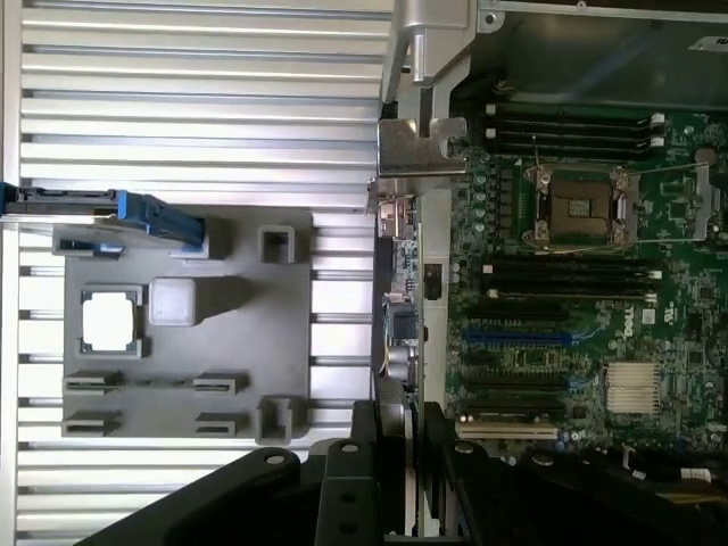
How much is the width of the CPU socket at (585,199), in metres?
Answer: 0.082 m
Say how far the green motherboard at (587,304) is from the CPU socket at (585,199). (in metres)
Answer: 0.093 m
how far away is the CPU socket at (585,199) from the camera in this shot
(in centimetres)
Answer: 39.3 cm
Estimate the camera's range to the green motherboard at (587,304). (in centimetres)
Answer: 39.6 cm
